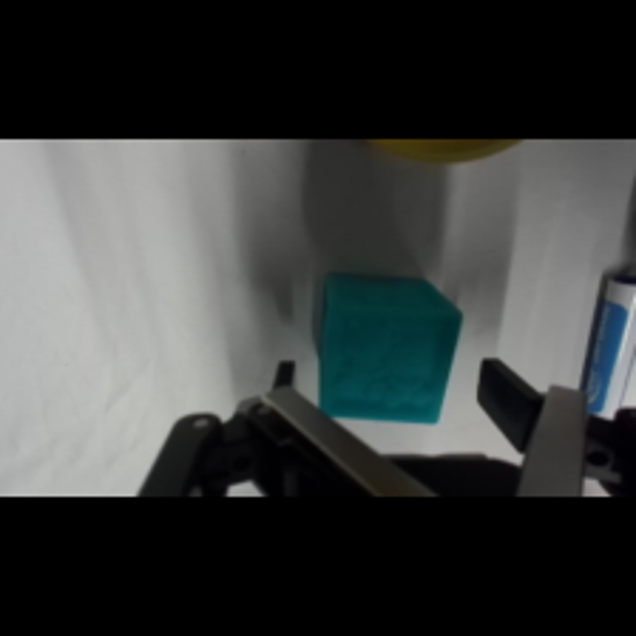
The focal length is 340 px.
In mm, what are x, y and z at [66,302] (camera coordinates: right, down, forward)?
(-138, -11, 188)

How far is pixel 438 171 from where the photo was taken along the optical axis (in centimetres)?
16.7

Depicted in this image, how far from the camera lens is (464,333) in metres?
0.20

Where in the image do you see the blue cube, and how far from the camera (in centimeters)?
[387,347], 14.7 centimeters

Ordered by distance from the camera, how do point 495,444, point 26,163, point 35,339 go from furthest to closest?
point 495,444 > point 35,339 > point 26,163

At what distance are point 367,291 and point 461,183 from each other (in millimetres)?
72

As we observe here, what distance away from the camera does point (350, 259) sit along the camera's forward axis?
181 millimetres

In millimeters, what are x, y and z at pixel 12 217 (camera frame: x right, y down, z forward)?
(-154, -53, 172)

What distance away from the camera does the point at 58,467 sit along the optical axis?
227 millimetres

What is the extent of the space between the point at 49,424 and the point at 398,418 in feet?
0.70

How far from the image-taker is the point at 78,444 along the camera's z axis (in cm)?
22.1

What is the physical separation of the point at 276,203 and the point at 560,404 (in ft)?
0.47

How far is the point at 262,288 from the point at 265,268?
0.036ft

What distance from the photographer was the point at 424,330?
0.14 m

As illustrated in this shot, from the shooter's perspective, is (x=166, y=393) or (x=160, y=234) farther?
(x=166, y=393)

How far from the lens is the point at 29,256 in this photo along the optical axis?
0.18m

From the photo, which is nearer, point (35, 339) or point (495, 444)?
point (35, 339)

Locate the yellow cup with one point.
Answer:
(432, 146)

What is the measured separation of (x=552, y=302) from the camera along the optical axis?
0.625ft
